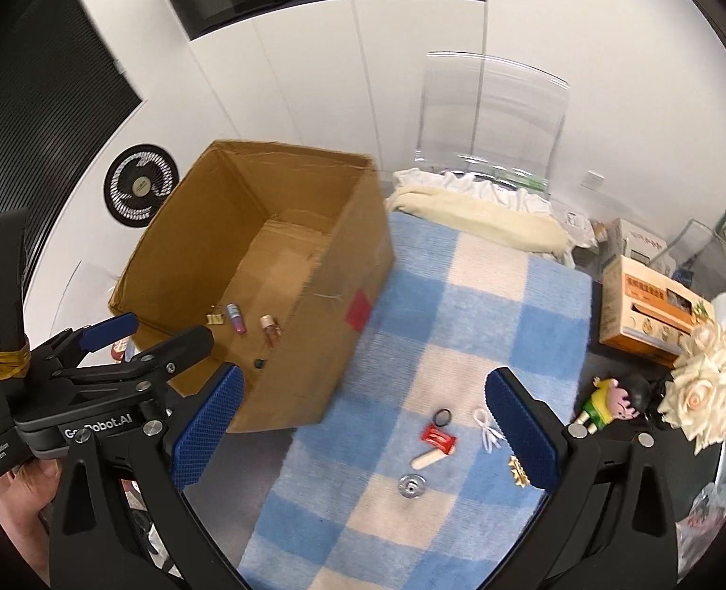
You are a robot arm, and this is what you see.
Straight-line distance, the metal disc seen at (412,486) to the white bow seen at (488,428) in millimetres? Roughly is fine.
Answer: 135
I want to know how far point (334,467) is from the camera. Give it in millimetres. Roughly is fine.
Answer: 367
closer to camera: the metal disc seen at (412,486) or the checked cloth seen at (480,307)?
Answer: metal disc
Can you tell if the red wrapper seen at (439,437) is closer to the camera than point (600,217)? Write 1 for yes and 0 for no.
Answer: 1
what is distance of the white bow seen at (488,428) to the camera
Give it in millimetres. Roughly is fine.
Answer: 350
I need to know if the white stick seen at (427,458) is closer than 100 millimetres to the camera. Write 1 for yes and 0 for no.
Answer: 0
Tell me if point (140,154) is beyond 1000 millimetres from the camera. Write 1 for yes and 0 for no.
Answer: 0
